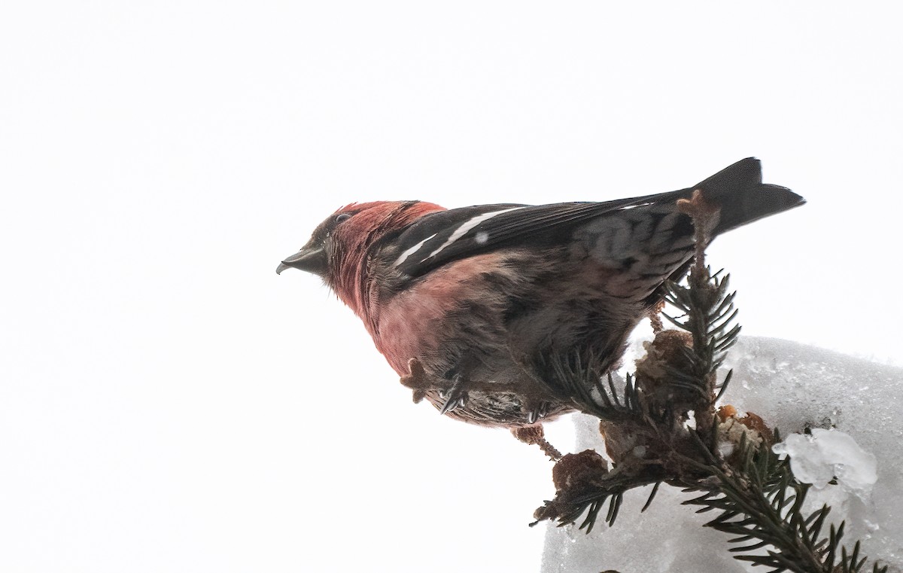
**Question:** How wide is the bird at pixel (515, 284) where the fingers would close on it? Use a full sentence.
**Answer:** The bird at pixel (515, 284) measures 2.6 inches across.

